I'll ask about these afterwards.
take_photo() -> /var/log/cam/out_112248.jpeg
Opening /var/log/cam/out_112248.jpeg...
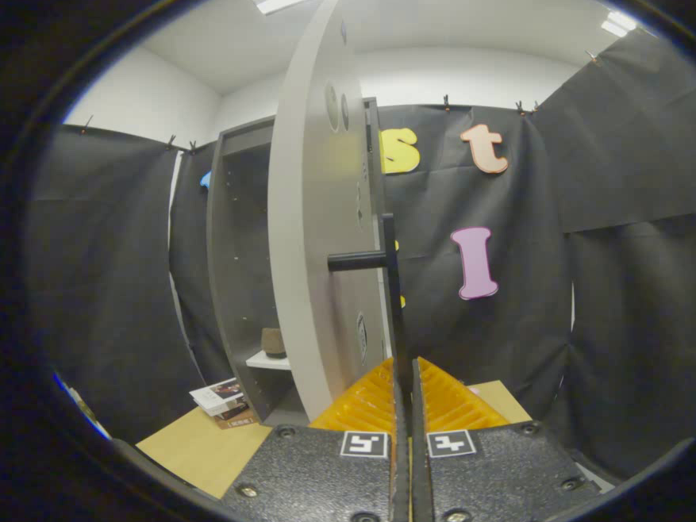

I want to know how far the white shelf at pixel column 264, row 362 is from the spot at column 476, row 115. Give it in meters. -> 1.413 m.
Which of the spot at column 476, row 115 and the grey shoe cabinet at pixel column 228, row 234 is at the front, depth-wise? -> The grey shoe cabinet at pixel column 228, row 234.
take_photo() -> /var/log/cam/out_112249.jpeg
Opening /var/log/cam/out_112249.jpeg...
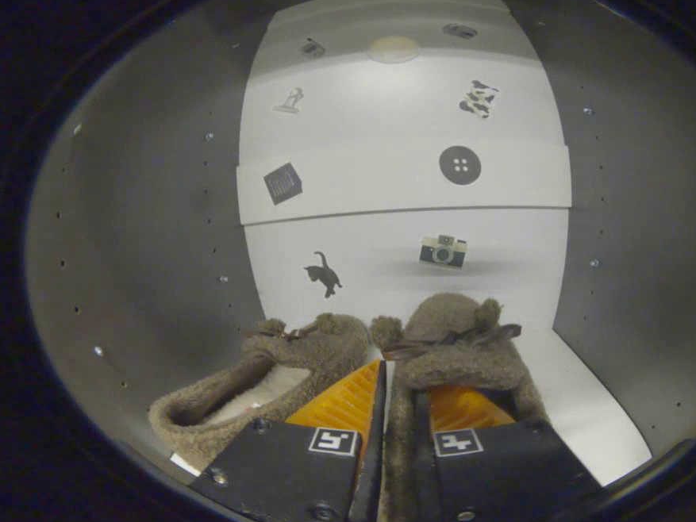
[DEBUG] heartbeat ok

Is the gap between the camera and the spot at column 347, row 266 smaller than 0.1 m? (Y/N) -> N.
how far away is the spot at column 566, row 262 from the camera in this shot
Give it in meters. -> 0.191 m.
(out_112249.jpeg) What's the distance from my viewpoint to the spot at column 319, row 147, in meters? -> 0.228 m.
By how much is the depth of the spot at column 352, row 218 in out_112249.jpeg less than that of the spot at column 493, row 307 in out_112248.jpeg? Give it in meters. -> 0.692 m.
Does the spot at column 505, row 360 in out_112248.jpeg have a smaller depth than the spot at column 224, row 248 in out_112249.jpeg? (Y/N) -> N.
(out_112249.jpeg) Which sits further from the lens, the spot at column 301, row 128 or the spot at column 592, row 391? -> The spot at column 301, row 128.
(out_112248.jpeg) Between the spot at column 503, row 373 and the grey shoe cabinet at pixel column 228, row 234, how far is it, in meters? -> 1.221 m.
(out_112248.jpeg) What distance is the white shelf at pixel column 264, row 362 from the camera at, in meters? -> 0.536 m.
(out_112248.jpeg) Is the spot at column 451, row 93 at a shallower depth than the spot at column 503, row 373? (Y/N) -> N.
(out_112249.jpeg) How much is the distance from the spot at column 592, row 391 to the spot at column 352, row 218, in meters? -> 0.285 m.
